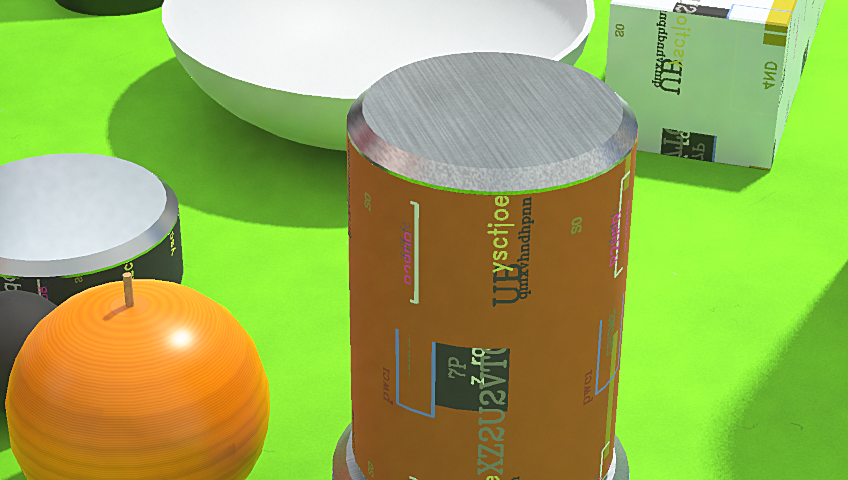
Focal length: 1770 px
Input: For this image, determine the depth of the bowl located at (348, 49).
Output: The z-distance from the camera to the bowl located at (348, 49) is 81.0 cm.
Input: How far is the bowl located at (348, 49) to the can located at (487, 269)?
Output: From the bowl located at (348, 49) to the can located at (487, 269) it is 39.7 cm.
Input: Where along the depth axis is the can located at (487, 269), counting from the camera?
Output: The z-distance from the camera to the can located at (487, 269) is 42.8 cm.
